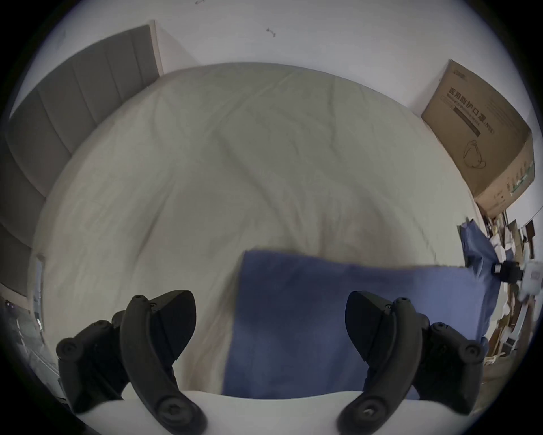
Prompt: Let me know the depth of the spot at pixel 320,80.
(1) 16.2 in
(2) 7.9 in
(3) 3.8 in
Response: 1

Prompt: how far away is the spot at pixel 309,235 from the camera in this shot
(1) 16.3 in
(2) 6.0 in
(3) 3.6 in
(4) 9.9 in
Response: 2

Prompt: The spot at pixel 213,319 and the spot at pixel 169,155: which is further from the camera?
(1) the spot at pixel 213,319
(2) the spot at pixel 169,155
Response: 2

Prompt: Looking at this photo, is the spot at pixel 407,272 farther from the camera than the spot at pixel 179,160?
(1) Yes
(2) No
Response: 2

